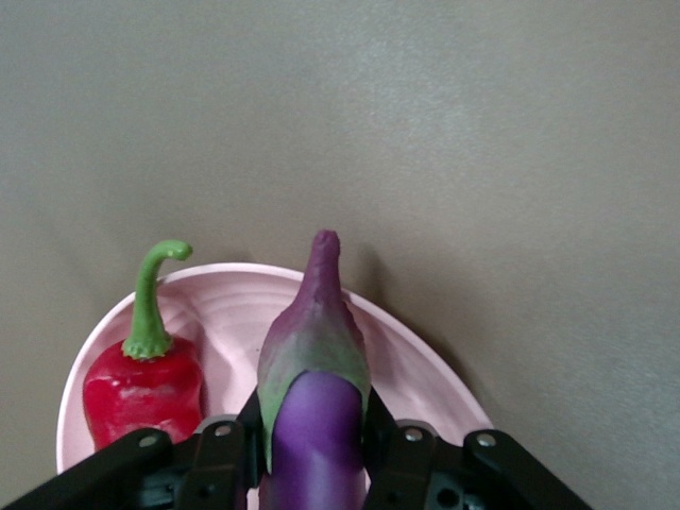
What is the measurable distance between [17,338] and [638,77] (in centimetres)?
30.4

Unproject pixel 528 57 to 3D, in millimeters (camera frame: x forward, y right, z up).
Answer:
(133, 60, 66)

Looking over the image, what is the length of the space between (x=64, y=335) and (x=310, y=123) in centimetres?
17.1

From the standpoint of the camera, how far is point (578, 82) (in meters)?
0.129

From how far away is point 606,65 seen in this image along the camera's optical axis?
127 mm

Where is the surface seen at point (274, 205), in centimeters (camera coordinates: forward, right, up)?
(16.6, -2.8, 2.2)

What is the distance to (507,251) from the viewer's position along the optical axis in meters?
0.142

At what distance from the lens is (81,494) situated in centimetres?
8.9

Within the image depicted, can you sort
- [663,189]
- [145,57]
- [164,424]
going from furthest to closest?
[145,57], [164,424], [663,189]

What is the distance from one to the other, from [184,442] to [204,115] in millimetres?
126

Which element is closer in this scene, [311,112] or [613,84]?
[613,84]

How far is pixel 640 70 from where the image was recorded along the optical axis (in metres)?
0.124

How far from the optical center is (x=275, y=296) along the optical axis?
158 mm

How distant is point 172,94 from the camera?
0.574 feet

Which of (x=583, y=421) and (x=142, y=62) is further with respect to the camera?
(x=142, y=62)

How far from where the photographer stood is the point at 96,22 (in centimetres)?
18.2

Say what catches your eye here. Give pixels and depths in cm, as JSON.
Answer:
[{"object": "eggplant", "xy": [315, 400], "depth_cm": 11.3}, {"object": "pink plate", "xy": [426, 371], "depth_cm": 14.3}, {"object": "chili", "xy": [145, 377], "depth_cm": 14.9}]

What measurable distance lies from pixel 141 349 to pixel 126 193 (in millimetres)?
78
